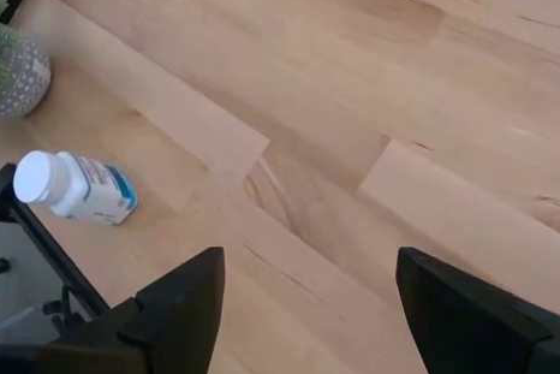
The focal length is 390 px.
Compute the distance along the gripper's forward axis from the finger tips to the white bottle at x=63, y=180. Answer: 0.174 meters
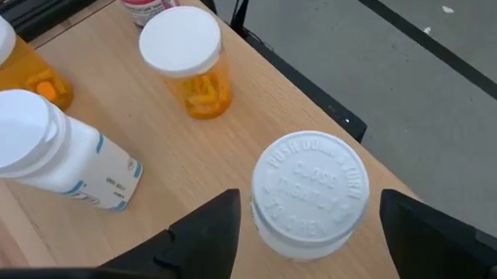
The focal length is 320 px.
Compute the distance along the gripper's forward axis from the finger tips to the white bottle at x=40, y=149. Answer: 0.030 meters
